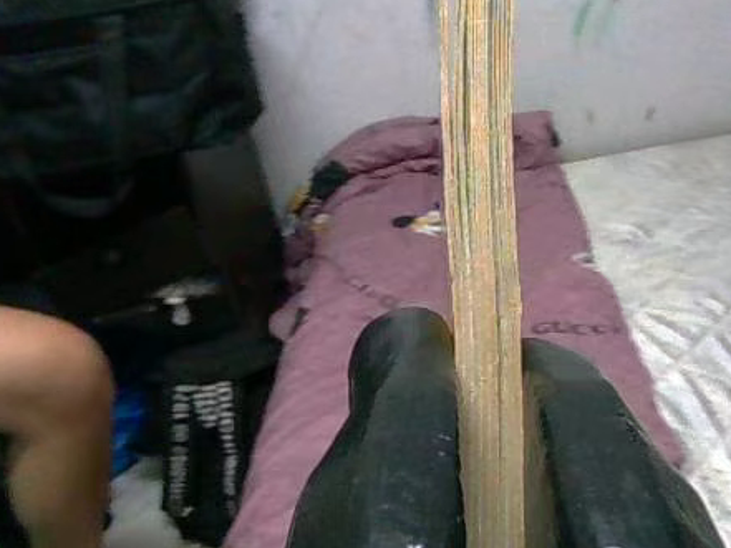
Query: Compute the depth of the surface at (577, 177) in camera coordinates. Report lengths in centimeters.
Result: About 125.7 cm
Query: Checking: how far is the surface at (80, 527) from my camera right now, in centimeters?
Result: About 86.6 cm
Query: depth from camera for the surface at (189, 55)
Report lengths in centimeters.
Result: About 95.9 cm
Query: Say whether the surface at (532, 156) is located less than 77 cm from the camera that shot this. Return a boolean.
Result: False
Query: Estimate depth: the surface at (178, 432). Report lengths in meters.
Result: About 1.115 m
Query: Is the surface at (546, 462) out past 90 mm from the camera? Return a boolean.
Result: False
